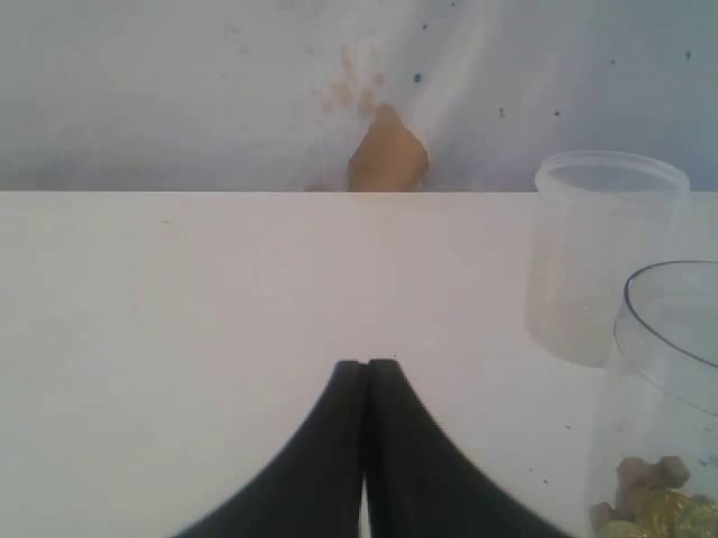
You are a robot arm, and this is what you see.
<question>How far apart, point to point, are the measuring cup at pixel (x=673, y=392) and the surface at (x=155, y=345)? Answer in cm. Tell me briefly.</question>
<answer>Roughly 35.6 centimeters in a straight line.</answer>
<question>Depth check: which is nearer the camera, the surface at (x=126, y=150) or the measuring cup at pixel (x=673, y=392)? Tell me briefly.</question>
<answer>the measuring cup at pixel (x=673, y=392)</answer>
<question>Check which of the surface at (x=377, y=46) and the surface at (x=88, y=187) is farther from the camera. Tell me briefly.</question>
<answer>The surface at (x=88, y=187).</answer>
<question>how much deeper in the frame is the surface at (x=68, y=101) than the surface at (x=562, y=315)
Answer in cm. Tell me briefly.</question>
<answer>Just about 24.2 centimeters.</answer>
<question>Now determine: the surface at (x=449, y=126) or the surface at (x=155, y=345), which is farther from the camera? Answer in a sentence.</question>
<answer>It would be the surface at (x=449, y=126).</answer>
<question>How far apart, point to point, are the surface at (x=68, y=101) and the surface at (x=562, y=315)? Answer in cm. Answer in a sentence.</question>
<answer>That's roughly 59.2 centimeters.</answer>
